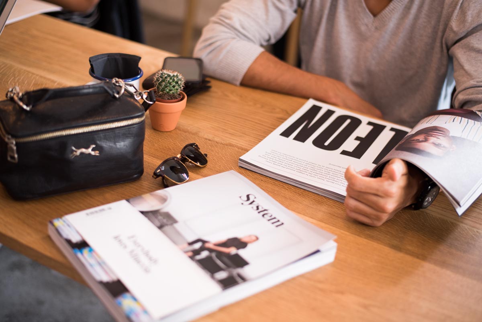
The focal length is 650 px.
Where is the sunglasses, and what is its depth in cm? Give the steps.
Position in the image: (178, 167)
Edges: (154, 178), (200, 151)
Size in the image = sqrt((200 - 154)^2 + (178 - 151)^2) = 53 px
Real size: about 8.7 cm
Depth = focal length * real size / size in the image = 650 * 8.7 / 53 = 106.7 cm
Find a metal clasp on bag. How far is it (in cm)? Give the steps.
Position in the image: (133, 92)
Edges: (112, 79), (152, 103)
Size in the image = sqrt((152 - 112)^2 + (103 - 79)^2) = 47 px
Real size: about 7.7 cm
Depth = focal length * real size / size in the image = 650 * 7.7 / 47 = 106.5 cm
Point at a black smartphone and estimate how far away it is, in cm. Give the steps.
Position in the image: (181, 67)
Edges: (144, 79), (202, 67)
Size in the image = sqrt((202 - 144)^2 + (79 - 67)^2) = 59 px
Real size: about 12.3 cm
Depth = focal length * real size / size in the image = 650 * 12.3 / 59 = 135.5 cm
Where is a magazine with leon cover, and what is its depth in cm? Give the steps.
Position in the image: (322, 148)
Edges: (238, 162), (407, 132)
Size in the image = sqrt((407 - 238)^2 + (162 - 132)^2) = 172 px
Real size: about 31.5 cm
Depth = focal length * real size / size in the image = 650 * 31.5 / 172 = 119.0 cm
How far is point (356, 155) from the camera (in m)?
1.17
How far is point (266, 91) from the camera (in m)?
1.41
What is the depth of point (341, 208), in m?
1.06
